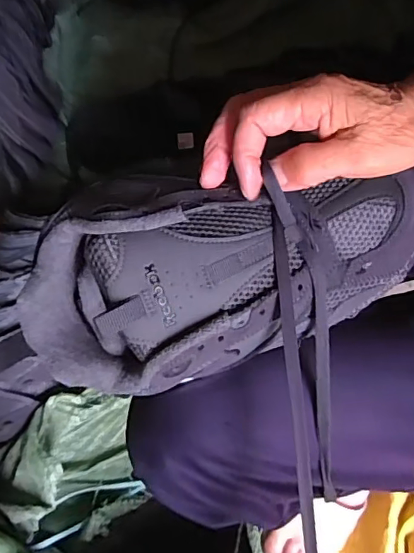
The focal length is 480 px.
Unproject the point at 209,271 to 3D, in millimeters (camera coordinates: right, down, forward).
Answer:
(4, -5, 264)

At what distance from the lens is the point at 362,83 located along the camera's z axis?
0.802ft

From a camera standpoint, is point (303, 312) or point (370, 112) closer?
point (370, 112)

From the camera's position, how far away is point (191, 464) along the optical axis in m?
0.32

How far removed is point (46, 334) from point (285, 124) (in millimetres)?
179

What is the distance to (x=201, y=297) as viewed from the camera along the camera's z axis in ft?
0.87

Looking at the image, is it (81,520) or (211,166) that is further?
(81,520)

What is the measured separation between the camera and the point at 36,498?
2.160 feet

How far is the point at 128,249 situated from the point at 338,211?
0.12 meters

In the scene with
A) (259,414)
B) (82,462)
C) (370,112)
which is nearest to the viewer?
(370,112)

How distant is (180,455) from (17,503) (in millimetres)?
390

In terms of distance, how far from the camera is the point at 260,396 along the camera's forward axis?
316 millimetres

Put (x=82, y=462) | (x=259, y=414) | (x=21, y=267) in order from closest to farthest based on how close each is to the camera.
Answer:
1. (x=259, y=414)
2. (x=21, y=267)
3. (x=82, y=462)

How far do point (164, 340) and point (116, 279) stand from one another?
4.1 centimetres

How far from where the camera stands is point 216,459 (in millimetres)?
322

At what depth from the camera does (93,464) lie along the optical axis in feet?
2.47

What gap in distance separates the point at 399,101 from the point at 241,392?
19.8 centimetres

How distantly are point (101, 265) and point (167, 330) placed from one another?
0.158 feet

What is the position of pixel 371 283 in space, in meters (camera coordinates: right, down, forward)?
(0.104, 0.003, 0.295)

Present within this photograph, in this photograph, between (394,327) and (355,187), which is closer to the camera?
(355,187)

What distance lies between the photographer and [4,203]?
80.6 cm

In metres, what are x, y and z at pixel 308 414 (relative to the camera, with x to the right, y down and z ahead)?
(0.066, 0.082, 0.318)

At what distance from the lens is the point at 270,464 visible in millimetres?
323
